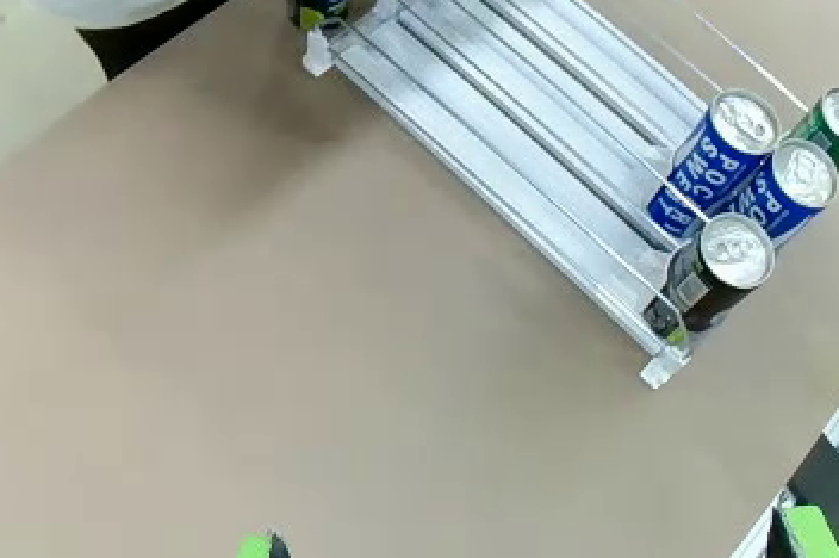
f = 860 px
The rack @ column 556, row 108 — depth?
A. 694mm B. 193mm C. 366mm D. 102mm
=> A.
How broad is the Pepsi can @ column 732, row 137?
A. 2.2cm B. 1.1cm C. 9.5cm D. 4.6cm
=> D.
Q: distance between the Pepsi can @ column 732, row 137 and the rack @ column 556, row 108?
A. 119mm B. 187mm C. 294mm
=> B.
